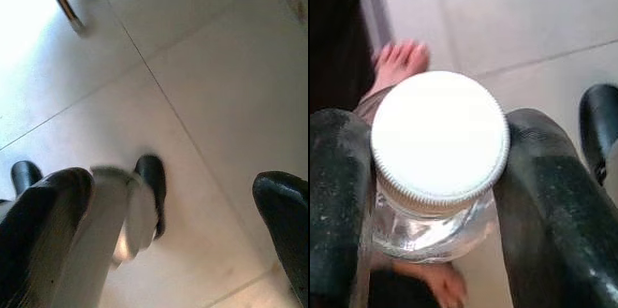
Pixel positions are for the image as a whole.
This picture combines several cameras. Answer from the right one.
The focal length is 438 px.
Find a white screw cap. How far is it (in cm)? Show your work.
Position in the image: (440, 136)
Endpoints: (371, 143), (508, 143)
Apparent span = 508 − 371 = 137 px
Physical span ≈ 2.7 cm
Depth = focal length × physical span / apparent span = 438 × 2.7 / 137 = 8.6 cm
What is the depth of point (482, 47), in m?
0.661
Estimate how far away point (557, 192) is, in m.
0.067
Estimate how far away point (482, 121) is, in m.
0.088
